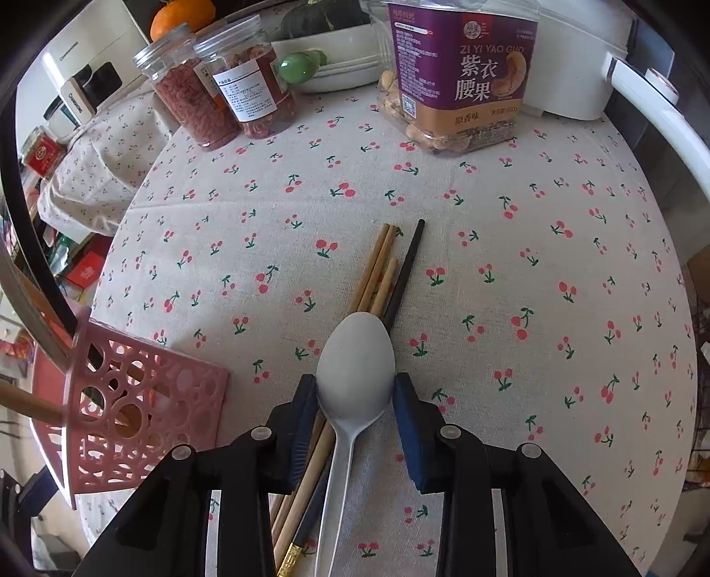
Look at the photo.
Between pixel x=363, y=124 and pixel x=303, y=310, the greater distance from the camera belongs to pixel x=363, y=124.
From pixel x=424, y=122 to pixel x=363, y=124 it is 0.07 m.
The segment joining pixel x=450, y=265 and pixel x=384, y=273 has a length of 0.04 m.
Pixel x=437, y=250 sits 0.15 m from the camera.
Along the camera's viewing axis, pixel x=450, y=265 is 0.14 m out.
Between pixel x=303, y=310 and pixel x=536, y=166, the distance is 0.20 m.
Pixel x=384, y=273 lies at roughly 0.15 m from the camera.
